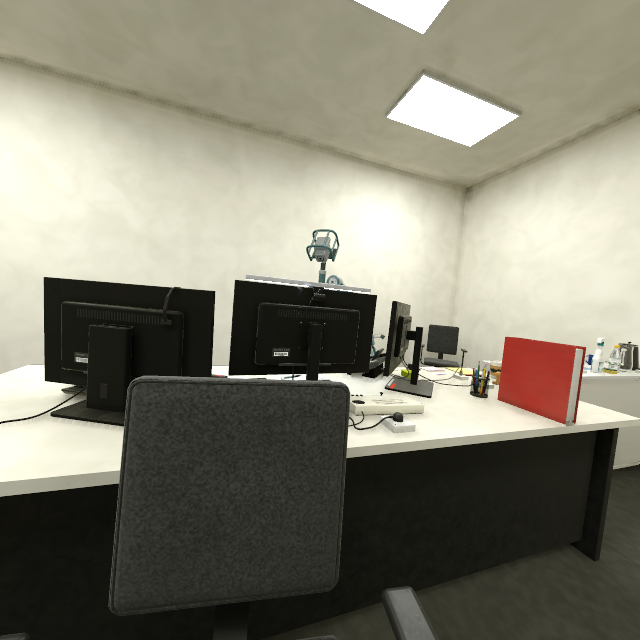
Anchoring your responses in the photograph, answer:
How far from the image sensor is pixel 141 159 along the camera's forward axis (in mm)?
3113

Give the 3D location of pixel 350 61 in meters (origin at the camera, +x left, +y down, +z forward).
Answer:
(-0.270, -2.286, 2.408)

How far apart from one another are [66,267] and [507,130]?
16.951 ft

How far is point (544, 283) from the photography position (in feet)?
11.044

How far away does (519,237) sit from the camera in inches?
145.45

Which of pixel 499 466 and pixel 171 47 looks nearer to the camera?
pixel 499 466

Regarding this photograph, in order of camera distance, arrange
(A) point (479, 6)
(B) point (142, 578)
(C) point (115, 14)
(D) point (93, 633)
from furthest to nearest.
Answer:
(C) point (115, 14)
(A) point (479, 6)
(D) point (93, 633)
(B) point (142, 578)

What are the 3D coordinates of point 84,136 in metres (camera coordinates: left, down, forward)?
(2.537, -1.977, 2.934)

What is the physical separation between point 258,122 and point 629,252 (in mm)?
4230

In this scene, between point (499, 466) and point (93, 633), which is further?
point (499, 466)

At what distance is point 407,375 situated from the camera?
60.65 inches

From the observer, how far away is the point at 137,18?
2186mm

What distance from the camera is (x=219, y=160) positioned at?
3.369 metres

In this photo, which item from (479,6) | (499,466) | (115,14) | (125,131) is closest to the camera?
(499,466)

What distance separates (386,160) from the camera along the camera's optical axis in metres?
3.950

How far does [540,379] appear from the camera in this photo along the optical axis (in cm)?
118.8

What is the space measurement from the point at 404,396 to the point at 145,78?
3.900 m

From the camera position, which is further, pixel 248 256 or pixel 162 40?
pixel 248 256

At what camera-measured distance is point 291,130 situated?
11.303ft

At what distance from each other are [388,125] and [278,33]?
1.510 m

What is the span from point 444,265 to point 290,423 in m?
4.712

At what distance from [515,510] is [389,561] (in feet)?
2.109

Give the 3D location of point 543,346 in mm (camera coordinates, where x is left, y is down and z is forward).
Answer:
(-972, 115, 1185)
